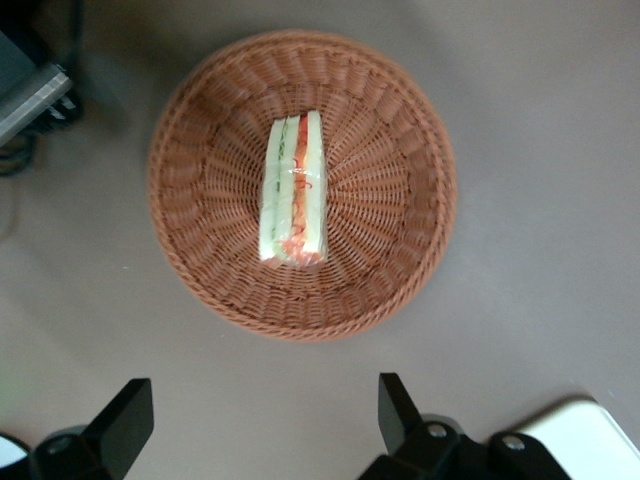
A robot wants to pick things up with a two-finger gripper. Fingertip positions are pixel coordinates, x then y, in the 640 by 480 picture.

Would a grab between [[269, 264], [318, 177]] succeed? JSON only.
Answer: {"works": false, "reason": "slips"}

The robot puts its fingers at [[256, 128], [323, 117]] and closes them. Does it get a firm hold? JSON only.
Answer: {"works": false, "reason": "slips"}

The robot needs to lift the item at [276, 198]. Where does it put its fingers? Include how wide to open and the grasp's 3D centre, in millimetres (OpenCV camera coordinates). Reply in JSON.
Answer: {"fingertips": [[255, 218], [330, 209]], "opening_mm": 65, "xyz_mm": [-26, -26, 329]}

